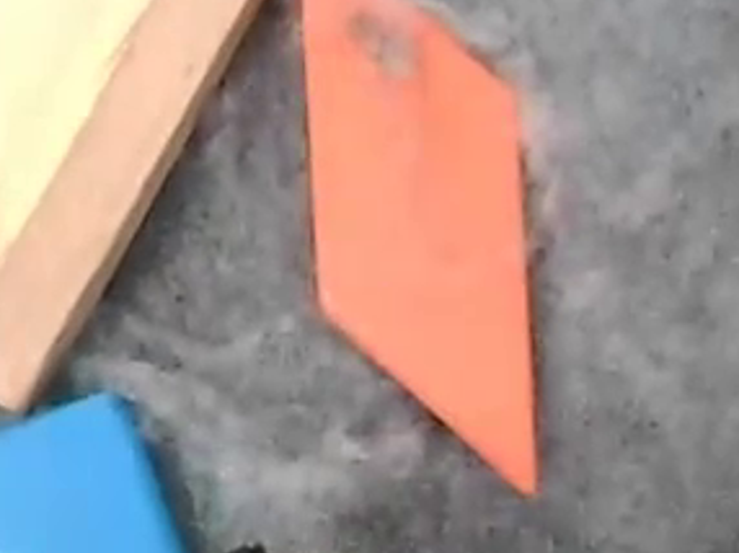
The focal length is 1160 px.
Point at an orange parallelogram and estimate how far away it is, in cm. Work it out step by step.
Position in the image: (414, 127)
Edges: (312, 209), (524, 198)
Size in pixels = sqrt((524 - 312)^2 + (209 - 198)^2) = 212 px
Physical size ≈ 2.5 cm
Depth = focal length * physical size / size in pixels = 1160 * 2.5 / 212 = 13.7 cm
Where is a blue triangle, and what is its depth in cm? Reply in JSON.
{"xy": [52, 497], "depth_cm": 13.6}
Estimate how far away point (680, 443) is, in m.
0.152
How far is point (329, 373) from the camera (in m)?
0.147
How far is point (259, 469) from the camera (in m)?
0.145
